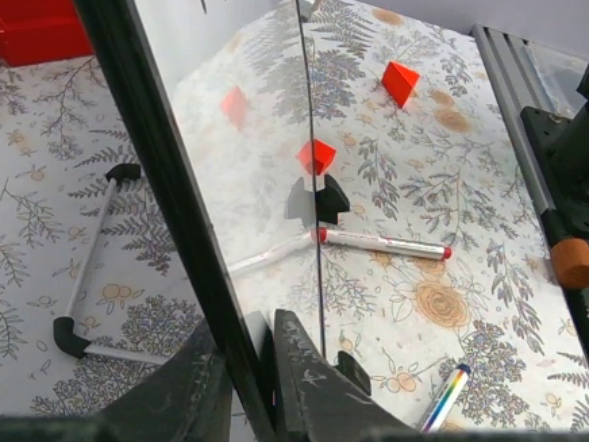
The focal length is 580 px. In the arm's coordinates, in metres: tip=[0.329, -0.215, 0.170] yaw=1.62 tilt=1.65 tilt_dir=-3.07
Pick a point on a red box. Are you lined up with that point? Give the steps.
Red box: at (27, 22)
Where the gripper would land if lowered straight down: (251, 323)
Error right in the picture ≈ -0.159 m
Error up in the picture ≈ 0.350 m
Picture right, in the arm's axes = (cos(yaw), sin(yaw)) = (cos(1.62), sin(1.62)) = (-0.049, 0.999)
Picture up, in the arm's axes = (-sin(yaw), cos(yaw)) = (-0.999, -0.049)
Move = error right * picture right + error up * picture up = -0.159 * (-0.049, 0.999) + 0.350 * (-0.999, -0.049) = (-0.342, -0.176) m
Goal = tip + move = (0.329, -0.215) + (-0.342, -0.176) = (-0.013, -0.391) m
Distance to move = sqrt((-0.342)^2 + (-0.176)^2) = 0.385 m
Lined up (within 0.02 m)? 0.385 >= 0.02, so no
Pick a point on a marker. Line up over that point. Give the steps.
Marker: at (457, 380)
Where the gripper would land if lowered straight down: (251, 323)
Error right in the picture ≈ 0.161 m
Error up in the picture ≈ 0.101 m, ignoring height (the point only appears below the landing spot because of the viewpoint)
Picture right, in the arm's axes = (cos(yaw), sin(yaw)) = (cos(1.62), sin(1.62)) = (-0.049, 0.999)
Picture up, in the arm's axes = (-sin(yaw), cos(yaw)) = (-0.999, -0.049)
Move = error right * picture right + error up * picture up = 0.161 * (-0.049, 0.999) + 0.101 * (-0.999, -0.049) = (-0.109, 0.156) m
Goal = tip + move = (0.329, -0.215) + (-0.109, 0.156) = (0.220, -0.059) m
Distance to move = sqrt((-0.109)^2 + 0.156^2) = 0.190 m
Lined up before moving (within 0.02 m)? 0.190 >= 0.02, so no
